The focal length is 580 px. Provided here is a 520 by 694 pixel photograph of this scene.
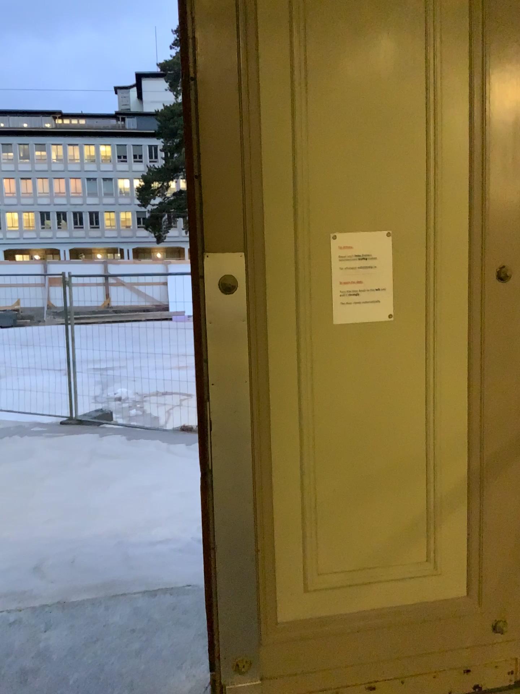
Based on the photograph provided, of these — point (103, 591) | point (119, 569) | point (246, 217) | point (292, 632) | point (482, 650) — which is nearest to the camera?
point (246, 217)

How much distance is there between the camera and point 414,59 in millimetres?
1854

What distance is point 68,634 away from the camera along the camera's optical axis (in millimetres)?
2443

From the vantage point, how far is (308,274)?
72.9 inches

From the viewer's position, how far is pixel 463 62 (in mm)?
1873

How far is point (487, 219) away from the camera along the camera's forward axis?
193 centimetres

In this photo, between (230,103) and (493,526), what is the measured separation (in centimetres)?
169

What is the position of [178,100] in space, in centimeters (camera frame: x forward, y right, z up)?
(185, -26, 77)

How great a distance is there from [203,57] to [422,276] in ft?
3.22

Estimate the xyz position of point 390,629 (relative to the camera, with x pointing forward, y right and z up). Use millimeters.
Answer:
(2027, 462, -1019)

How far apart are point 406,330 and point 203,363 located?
691 mm

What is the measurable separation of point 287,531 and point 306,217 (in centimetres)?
103

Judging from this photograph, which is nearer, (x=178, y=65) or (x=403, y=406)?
(x=178, y=65)

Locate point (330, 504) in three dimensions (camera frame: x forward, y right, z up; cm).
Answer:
(195, 24, -56)

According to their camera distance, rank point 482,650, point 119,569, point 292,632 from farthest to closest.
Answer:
1. point 119,569
2. point 482,650
3. point 292,632

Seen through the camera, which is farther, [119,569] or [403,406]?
[119,569]

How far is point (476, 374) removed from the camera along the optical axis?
6.50 feet

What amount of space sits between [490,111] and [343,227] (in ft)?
2.05

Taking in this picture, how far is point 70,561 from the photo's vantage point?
3.16 m

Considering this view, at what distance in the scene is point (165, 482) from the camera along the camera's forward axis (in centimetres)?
447

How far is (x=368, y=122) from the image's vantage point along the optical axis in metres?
1.85

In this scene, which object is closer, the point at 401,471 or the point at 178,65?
the point at 178,65

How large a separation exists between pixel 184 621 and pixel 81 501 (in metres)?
1.90
